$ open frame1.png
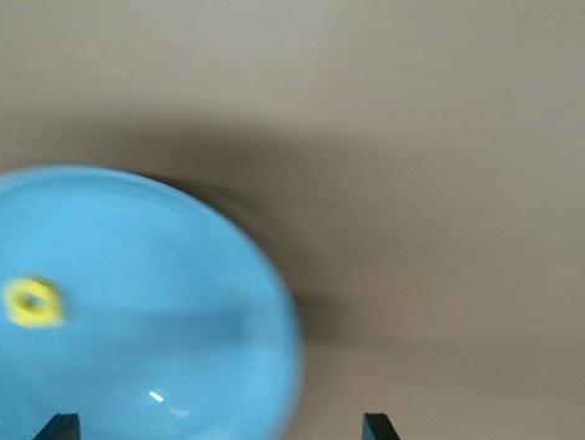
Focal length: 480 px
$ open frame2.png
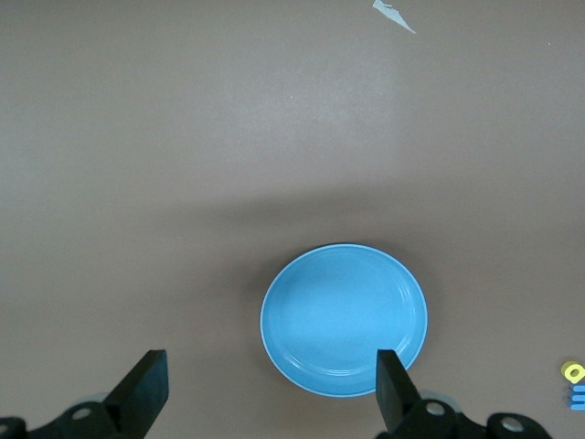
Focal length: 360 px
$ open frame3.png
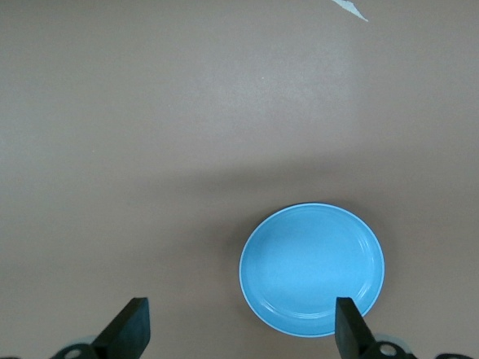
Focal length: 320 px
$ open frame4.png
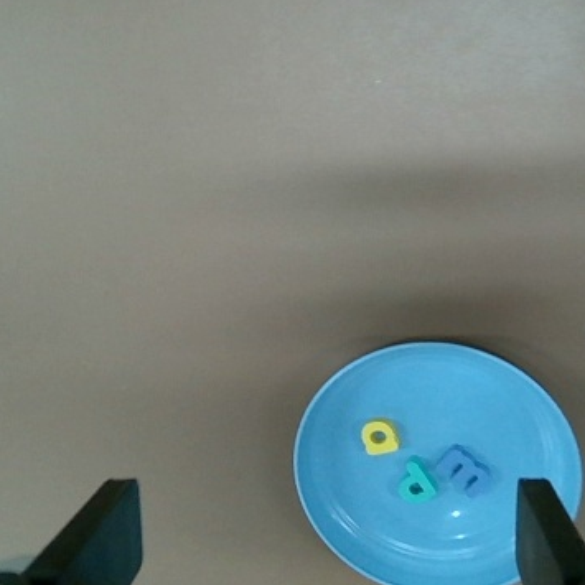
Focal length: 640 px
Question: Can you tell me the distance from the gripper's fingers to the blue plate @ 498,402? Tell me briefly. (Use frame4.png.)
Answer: Around 11.6 in to the blue plate @ 498,402.

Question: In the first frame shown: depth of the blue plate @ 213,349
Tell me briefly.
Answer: About 10.2 in.

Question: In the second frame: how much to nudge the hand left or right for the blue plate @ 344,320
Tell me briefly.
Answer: Looks like 2.8 in to the right.

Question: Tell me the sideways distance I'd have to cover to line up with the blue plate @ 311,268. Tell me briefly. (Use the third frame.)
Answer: Roughly 3.1 in to the right for the blue plate @ 311,268.

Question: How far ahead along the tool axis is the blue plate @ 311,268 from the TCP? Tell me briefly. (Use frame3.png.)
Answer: Looks like 10.9 in.

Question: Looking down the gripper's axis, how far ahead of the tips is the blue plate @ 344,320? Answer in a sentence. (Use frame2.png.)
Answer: It's 10.5 in.

